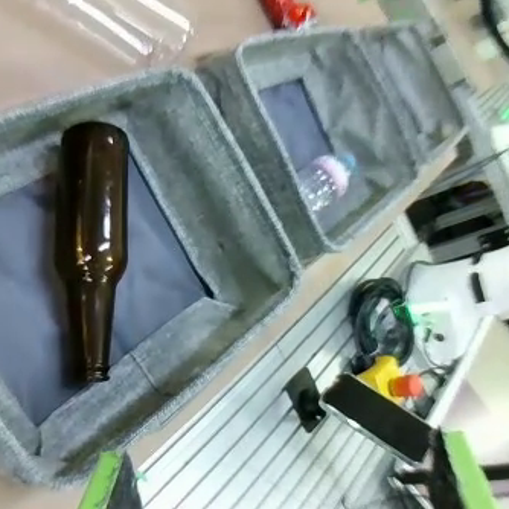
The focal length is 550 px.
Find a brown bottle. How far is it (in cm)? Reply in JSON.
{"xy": [92, 183], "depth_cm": 39.9}
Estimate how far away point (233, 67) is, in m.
0.463
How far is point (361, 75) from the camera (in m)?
0.654
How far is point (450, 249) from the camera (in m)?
2.186
